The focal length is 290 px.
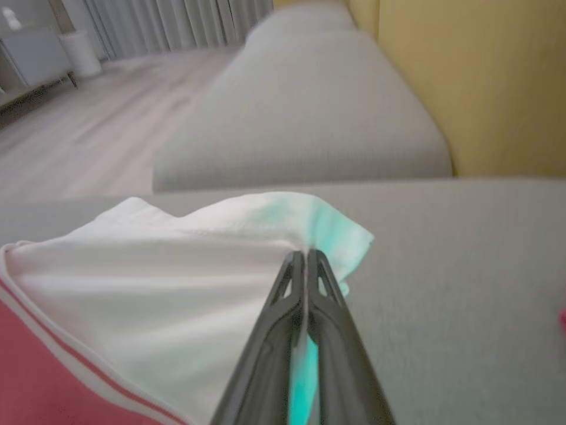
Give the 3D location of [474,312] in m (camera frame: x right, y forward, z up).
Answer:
(0.140, 0.196, -0.073)

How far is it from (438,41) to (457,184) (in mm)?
415

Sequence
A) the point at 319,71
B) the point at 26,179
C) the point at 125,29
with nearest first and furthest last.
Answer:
1. the point at 319,71
2. the point at 26,179
3. the point at 125,29

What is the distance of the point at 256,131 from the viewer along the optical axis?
0.550 metres

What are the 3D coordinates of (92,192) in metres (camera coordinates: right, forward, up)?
(-0.743, 1.180, 0.077)

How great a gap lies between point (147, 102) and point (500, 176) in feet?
6.884

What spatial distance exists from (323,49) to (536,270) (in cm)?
95.0

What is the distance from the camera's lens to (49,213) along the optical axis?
401 mm

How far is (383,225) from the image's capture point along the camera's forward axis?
0.933 ft

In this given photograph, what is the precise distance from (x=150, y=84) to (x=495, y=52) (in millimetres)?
2480

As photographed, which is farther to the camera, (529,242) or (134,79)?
(134,79)

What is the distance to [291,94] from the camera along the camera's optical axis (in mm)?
651

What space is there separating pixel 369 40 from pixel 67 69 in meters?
2.574

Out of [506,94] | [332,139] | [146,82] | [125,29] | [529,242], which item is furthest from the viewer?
[125,29]

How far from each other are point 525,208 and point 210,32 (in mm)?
3671

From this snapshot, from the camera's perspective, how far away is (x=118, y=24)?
3.260 metres

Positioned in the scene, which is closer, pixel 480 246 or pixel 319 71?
pixel 480 246

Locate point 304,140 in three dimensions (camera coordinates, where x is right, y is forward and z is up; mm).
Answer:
(38, 515, 125)

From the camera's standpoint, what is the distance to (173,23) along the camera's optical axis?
3.229 meters

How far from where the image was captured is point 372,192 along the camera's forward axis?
34.2cm

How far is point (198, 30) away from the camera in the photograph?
3.243 m

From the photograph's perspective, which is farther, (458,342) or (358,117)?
(358,117)

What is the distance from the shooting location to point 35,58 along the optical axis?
87.40 inches
